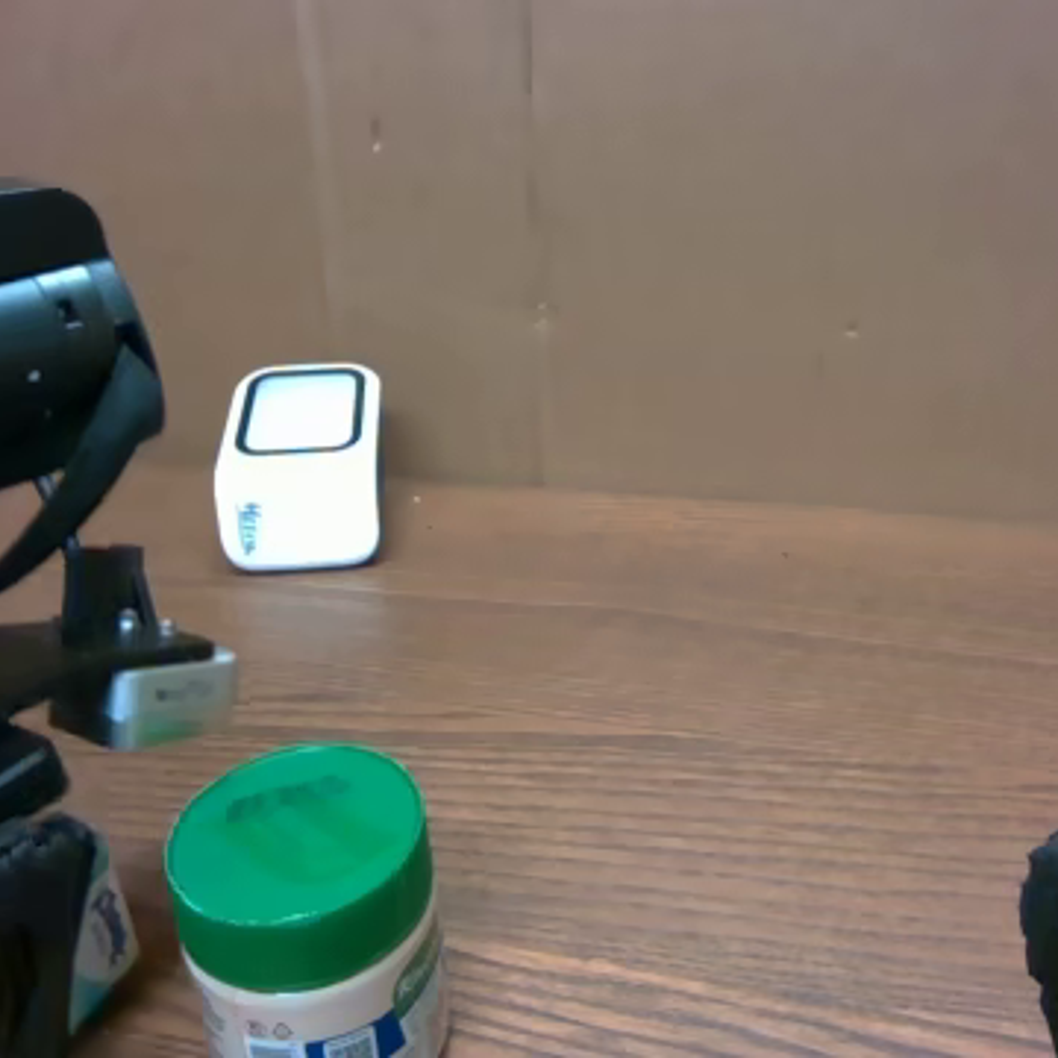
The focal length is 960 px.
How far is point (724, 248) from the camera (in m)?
0.569
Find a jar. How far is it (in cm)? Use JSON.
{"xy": [301, 894], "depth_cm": 22.6}
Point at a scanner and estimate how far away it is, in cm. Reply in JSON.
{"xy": [307, 465], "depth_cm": 53.6}
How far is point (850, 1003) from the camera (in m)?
0.290
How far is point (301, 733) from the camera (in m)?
0.415
